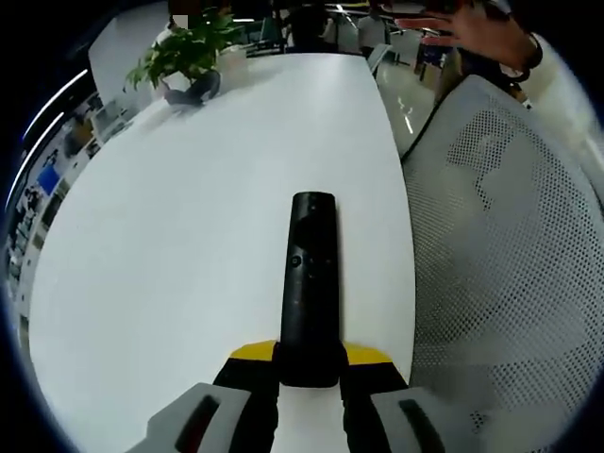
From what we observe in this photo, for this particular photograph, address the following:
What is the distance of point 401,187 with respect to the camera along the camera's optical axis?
198 millimetres

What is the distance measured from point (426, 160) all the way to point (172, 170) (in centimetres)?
33.6

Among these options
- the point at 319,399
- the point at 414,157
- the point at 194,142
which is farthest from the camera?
the point at 194,142

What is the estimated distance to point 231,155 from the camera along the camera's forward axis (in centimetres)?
23.2

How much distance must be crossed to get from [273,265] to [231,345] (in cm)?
7.2

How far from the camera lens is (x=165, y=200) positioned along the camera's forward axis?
19.8cm

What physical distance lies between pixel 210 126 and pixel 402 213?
1.119 ft

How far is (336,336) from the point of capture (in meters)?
0.11

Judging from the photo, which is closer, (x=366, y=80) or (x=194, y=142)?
(x=194, y=142)

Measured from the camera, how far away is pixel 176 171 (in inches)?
8.89

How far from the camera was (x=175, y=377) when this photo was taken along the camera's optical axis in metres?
0.11

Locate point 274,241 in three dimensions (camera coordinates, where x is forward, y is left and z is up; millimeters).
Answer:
(168, 32, -1)

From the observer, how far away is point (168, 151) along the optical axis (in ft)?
0.85

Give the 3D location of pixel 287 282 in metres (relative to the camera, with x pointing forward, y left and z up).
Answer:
(0.128, 0.016, -0.028)

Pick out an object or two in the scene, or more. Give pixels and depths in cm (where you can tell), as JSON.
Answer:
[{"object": "long black remote control", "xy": [310, 283], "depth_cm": 12.5}, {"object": "white table", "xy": [179, 217], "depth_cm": 18.4}, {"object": "potted green plant", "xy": [184, 52]}]

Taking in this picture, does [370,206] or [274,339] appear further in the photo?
[370,206]

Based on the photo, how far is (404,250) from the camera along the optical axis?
161 mm

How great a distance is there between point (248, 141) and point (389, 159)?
7.52 inches
